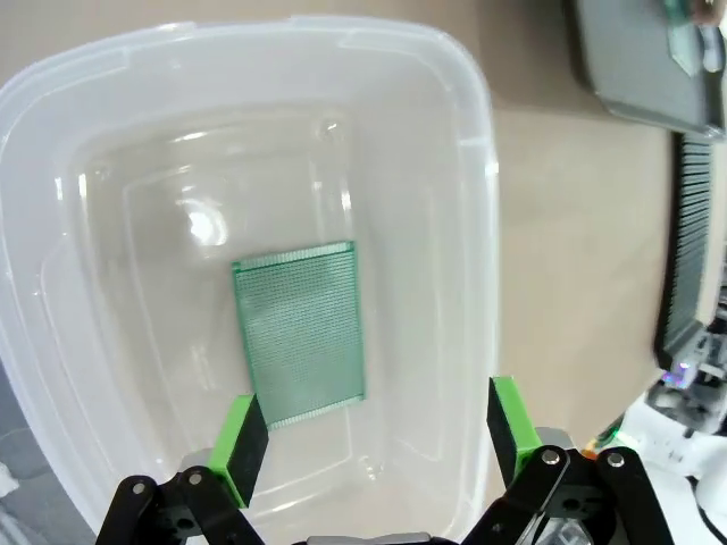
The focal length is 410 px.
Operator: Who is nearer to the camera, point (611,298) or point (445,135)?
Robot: Point (445,135) is in front.
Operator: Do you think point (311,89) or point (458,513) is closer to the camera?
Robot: Looks like point (311,89).
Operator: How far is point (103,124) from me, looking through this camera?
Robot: Looks like 171 mm.
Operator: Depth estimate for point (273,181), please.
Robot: Point (273,181) sits about 227 mm away.
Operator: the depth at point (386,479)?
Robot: It's about 330 mm away.
